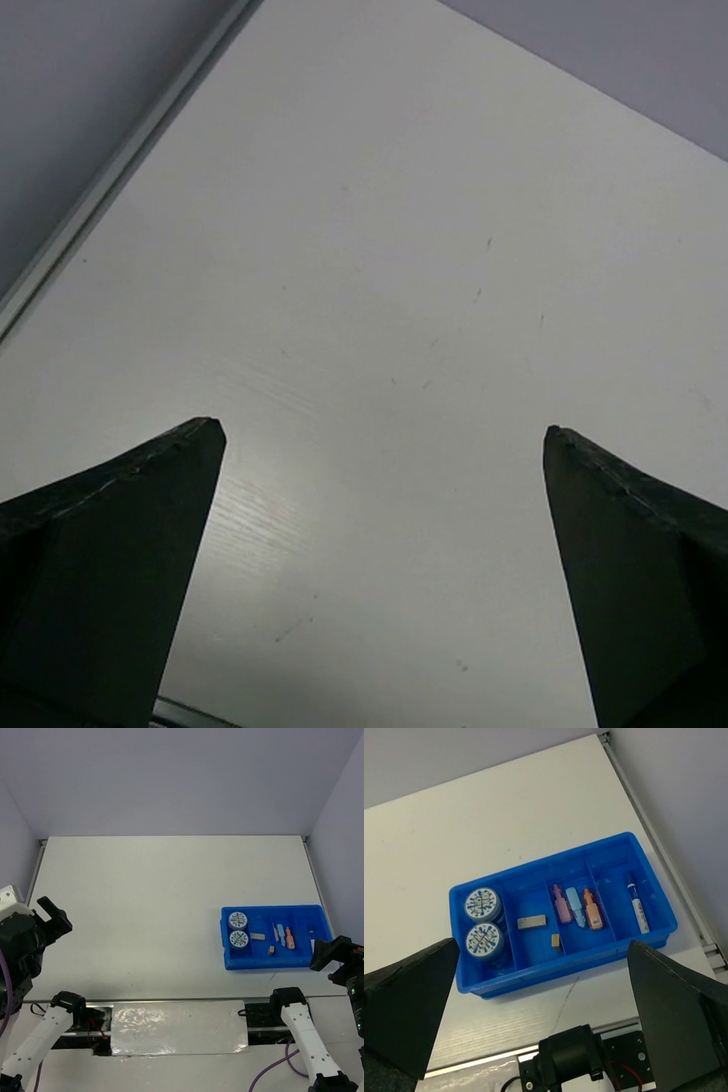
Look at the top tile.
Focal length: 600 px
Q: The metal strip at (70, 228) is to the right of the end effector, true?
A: No
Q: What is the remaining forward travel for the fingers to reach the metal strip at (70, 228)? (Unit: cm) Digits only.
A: 29.0
